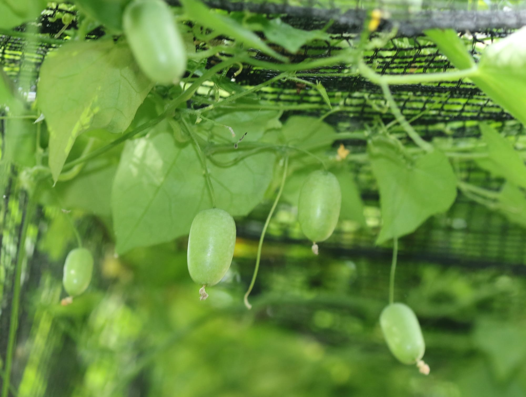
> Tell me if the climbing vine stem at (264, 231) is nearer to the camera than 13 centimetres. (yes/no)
no
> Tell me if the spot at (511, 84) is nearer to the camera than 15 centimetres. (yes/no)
no
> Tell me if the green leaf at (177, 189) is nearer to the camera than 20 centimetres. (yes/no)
no
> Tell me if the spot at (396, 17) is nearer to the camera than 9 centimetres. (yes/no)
no
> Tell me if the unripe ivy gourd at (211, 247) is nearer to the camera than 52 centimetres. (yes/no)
yes
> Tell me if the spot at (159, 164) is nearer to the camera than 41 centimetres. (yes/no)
yes
